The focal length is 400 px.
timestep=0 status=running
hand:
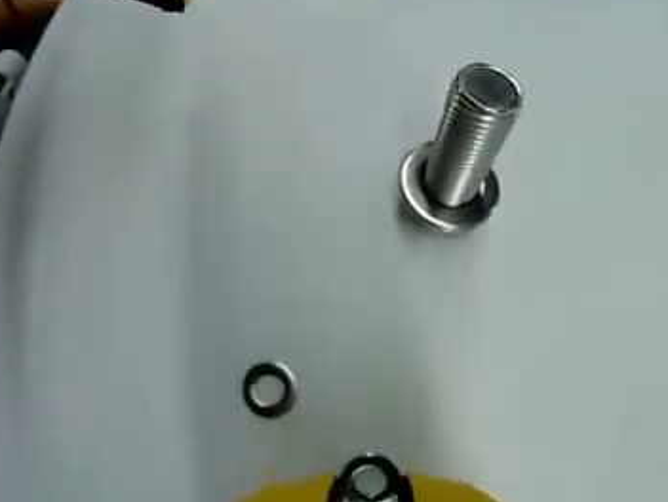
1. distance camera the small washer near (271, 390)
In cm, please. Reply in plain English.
Judging by eye, the small washer near (271, 390) is 13.0 centimeters from the camera.
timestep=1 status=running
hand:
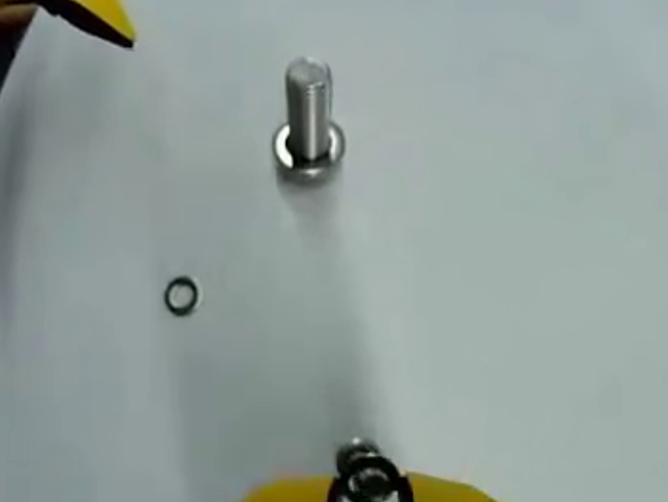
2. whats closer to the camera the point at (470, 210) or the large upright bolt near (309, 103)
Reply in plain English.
Of the point at (470, 210) and the large upright bolt near (309, 103), the shallower in depth is the large upright bolt near (309, 103).
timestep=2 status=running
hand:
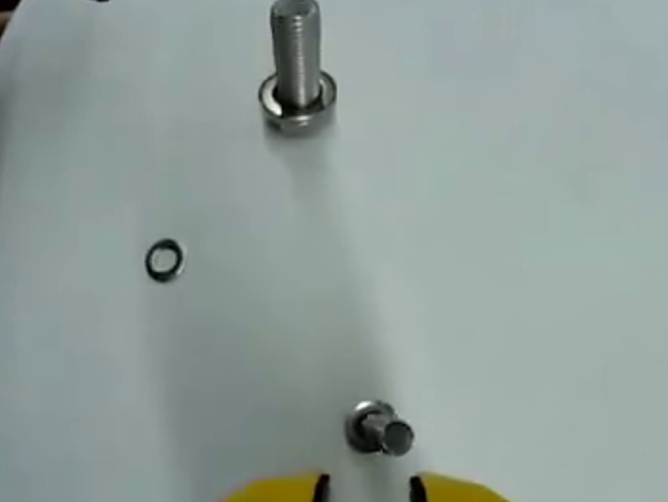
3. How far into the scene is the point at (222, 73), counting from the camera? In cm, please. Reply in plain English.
From where the picture was taken, the point at (222, 73) is about 20.6 centimeters away.
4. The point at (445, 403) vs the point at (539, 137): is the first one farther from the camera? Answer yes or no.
No
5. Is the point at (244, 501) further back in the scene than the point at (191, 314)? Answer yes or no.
No
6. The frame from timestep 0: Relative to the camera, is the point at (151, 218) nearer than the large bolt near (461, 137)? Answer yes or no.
No
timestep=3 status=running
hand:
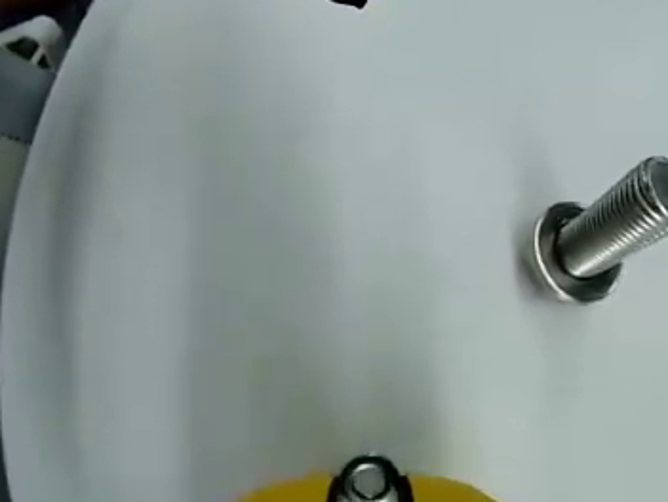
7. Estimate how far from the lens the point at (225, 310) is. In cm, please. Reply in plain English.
The point at (225, 310) is at a depth of 13.6 centimeters.
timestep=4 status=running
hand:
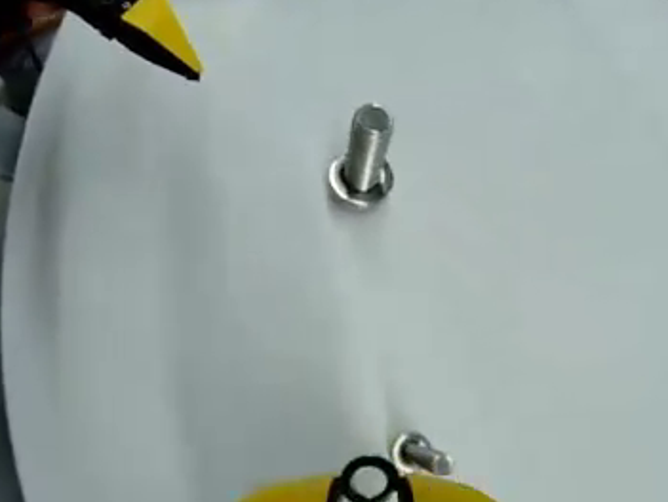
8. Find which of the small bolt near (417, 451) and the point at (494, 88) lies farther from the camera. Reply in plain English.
Of the small bolt near (417, 451) and the point at (494, 88), the one farther from the camera is the point at (494, 88).
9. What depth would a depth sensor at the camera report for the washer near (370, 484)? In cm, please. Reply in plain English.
The washer near (370, 484) is at a depth of 17.4 centimeters.
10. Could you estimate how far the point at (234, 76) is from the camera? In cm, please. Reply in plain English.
The depth of the point at (234, 76) is 27.0 centimeters.
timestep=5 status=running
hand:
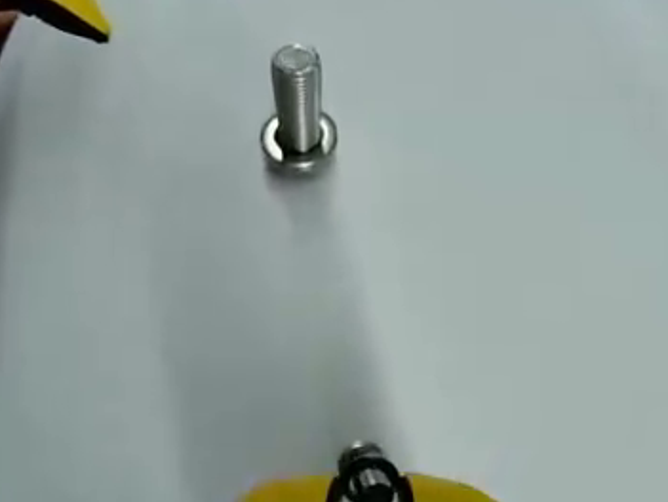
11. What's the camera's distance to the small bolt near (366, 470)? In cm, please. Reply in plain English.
Relative to the camera, the small bolt near (366, 470) sits at a depth of 11.4 centimeters.
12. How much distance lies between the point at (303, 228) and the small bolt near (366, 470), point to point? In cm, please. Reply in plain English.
The distance of the point at (303, 228) from the small bolt near (366, 470) is about 10.9 centimeters.
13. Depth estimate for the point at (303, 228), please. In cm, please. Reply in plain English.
In this image, the depth of the point at (303, 228) is roughly 18.4 centimeters.
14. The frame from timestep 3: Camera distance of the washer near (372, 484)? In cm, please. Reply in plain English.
The washer near (372, 484) lies at roughly 11.2 centimeters from the camera.
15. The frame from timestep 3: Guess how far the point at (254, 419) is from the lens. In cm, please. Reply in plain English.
The point at (254, 419) has a depth from the camera of 12.3 centimeters.
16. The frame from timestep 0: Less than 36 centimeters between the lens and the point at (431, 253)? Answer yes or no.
Yes
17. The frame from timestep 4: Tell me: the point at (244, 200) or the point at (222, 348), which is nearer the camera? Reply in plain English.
In the depth comparison of the point at (244, 200) and the point at (222, 348), the closer one is the point at (222, 348).
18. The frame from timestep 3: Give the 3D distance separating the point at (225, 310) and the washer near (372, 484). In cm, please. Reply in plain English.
The distance of the point at (225, 310) from the washer near (372, 484) is about 7.6 centimeters.
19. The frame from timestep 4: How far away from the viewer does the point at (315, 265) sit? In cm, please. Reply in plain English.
The camera is separated from the point at (315, 265) by 21.7 centimeters.
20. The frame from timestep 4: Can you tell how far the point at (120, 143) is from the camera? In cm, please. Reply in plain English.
The distance between the lens and the point at (120, 143) is 24.6 centimeters.
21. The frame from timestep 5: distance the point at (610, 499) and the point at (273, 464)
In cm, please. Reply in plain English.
distance from the point at (610, 499) to the point at (273, 464) is roughly 16.9 centimeters
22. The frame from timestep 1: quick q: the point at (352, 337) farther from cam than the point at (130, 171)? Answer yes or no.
No
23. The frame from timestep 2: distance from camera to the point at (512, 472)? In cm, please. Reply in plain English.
The point at (512, 472) sits 13.4 centimeters from the camera.
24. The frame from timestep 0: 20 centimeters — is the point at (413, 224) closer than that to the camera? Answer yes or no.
Yes
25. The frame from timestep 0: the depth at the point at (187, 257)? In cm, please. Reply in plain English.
The depth of the point at (187, 257) is 15.0 centimeters.
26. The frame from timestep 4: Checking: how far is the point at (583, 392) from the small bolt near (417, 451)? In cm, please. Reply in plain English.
The distance from the point at (583, 392) to the small bolt near (417, 451) is 11.2 centimeters.
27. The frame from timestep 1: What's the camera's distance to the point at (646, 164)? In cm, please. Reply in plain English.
The distance between the lens and the point at (646, 164) is 23.1 centimeters.
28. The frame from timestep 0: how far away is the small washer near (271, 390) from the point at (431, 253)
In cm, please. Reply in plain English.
Between the point at (431, 253) and the small washer near (271, 390), the distance is 7.5 centimeters.
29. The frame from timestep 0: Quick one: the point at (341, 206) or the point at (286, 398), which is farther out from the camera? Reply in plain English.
Comparing the point at (286, 398) with the point at (341, 206), the object at greater depth is the point at (341, 206).
